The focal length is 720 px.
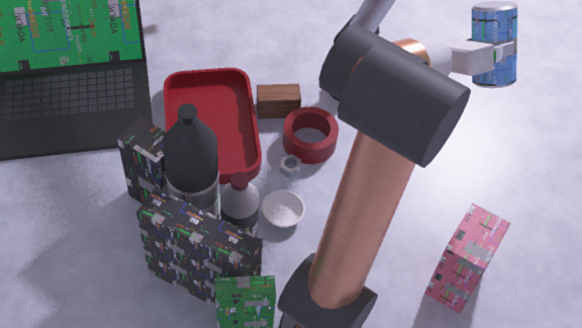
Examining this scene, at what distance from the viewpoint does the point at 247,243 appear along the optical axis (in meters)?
1.079

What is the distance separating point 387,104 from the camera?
79.3 centimetres

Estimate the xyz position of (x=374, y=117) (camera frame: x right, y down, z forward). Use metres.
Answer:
(0.092, -0.051, 0.805)

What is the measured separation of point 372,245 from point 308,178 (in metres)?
0.460

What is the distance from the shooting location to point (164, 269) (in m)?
1.214

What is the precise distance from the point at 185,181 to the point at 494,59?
1.656 feet

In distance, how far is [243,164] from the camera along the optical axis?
1.405m

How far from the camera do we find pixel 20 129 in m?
1.411

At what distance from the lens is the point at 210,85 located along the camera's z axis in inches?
59.89

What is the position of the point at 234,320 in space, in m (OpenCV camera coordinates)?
(-0.087, 0.242, 1.117)

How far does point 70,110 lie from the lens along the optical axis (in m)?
1.445

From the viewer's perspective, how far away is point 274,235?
1.319 meters

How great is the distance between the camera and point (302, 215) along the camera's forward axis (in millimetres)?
1322

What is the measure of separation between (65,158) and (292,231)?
469 millimetres

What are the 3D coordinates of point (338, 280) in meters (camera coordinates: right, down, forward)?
(0.066, 0.160, 0.999)
